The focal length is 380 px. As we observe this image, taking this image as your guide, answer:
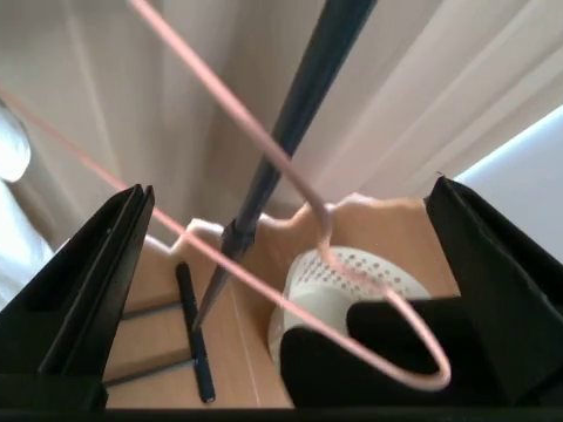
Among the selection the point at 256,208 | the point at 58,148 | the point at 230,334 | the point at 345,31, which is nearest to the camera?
the point at 345,31

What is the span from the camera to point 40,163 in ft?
1.935

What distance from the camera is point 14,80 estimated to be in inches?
17.50

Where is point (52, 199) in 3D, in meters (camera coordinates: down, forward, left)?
(-0.021, 0.694, 0.437)

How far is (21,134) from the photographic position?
47.6cm

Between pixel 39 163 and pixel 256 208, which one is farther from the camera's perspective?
pixel 39 163

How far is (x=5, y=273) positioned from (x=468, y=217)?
0.628m

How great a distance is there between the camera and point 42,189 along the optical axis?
2.143 ft

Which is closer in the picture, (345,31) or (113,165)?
(345,31)

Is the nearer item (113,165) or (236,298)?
(113,165)

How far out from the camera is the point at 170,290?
1.132m

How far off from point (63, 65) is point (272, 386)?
92.9 centimetres

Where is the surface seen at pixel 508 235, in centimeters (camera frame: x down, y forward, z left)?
(0.8, 12.6, -7.4)

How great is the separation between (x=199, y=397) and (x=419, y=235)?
3.000ft

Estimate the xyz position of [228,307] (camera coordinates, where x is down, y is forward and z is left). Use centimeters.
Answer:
(28.8, 111.9, 15.9)

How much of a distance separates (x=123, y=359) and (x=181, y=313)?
7.70 inches

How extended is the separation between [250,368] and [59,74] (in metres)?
0.872

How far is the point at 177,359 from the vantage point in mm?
1044

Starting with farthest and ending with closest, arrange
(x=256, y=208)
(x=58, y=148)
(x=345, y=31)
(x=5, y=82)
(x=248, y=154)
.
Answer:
(x=248, y=154), (x=58, y=148), (x=5, y=82), (x=256, y=208), (x=345, y=31)

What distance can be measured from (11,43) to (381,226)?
1.199m

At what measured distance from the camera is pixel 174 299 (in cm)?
112.2

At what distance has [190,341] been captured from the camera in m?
1.065

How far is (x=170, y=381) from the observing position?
1.008 meters
